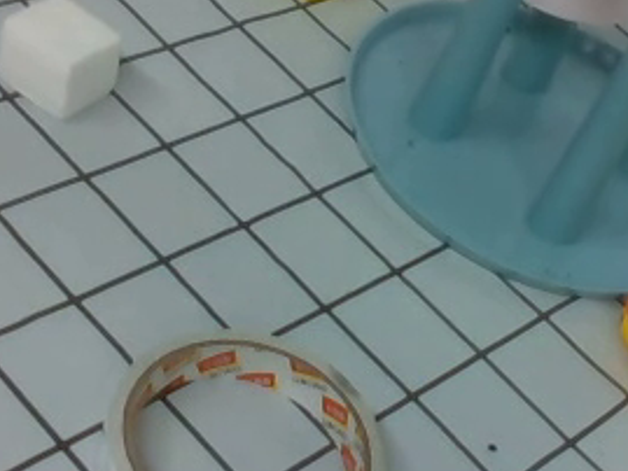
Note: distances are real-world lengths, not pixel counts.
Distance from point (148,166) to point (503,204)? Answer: approx. 0.152 m
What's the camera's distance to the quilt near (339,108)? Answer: not in view
